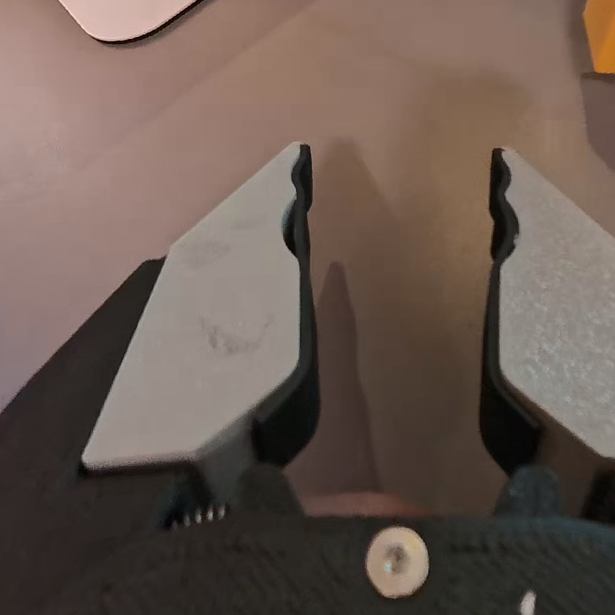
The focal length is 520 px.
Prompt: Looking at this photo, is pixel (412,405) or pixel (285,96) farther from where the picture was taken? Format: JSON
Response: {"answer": "pixel (285,96)"}

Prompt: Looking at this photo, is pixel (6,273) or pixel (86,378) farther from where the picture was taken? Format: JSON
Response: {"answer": "pixel (6,273)"}

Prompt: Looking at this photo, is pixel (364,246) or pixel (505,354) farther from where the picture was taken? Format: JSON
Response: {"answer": "pixel (364,246)"}

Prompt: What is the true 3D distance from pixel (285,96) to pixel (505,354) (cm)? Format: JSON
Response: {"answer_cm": 17}

